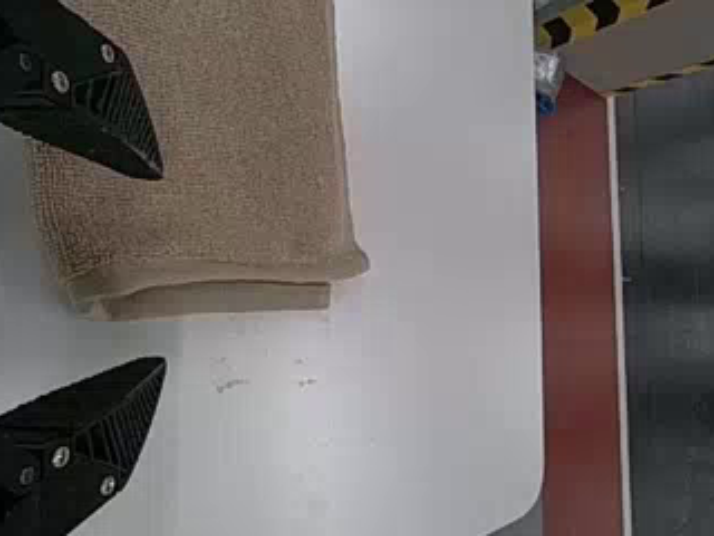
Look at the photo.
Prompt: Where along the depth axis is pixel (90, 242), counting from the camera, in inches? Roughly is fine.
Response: 8 inches.

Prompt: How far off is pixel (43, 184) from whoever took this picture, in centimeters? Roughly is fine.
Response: Roughly 19 centimeters.

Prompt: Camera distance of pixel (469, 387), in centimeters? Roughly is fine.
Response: Estimated at 38 centimeters.

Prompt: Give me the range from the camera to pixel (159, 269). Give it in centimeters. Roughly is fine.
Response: Roughly 21 centimeters from the viewpoint.

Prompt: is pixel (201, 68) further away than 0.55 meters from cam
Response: no

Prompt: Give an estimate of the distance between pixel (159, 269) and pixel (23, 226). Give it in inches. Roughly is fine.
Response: Close to 2 inches.

